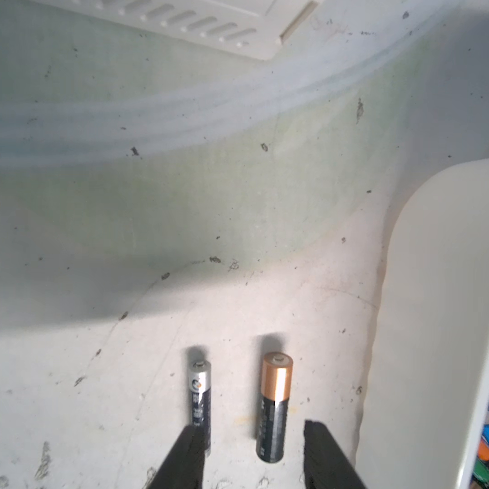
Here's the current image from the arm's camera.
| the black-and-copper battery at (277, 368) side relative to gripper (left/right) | Right. |
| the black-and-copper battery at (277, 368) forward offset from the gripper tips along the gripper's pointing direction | 4 centimetres. |
